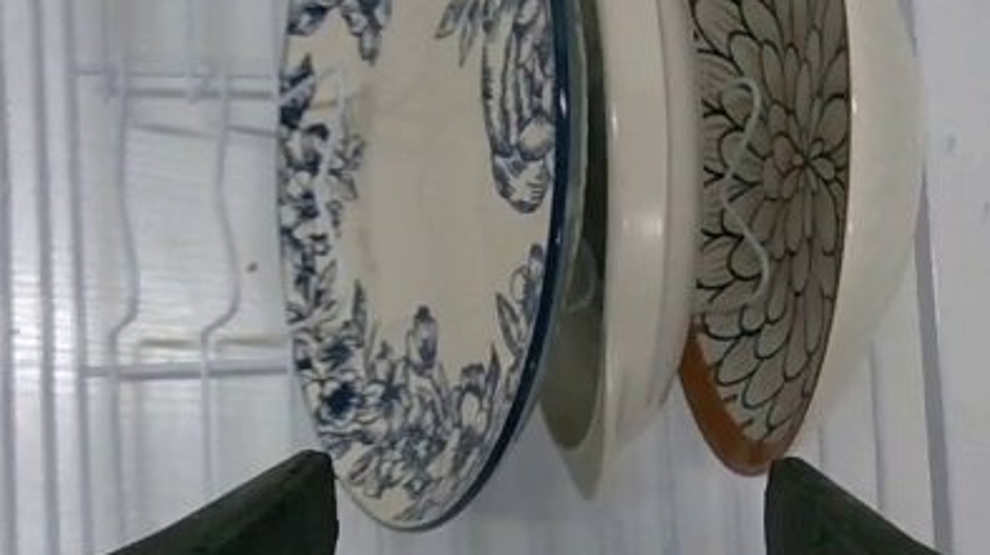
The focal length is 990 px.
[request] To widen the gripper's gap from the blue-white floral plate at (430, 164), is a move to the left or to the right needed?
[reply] Right
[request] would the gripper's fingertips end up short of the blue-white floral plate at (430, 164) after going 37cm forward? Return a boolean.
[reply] False
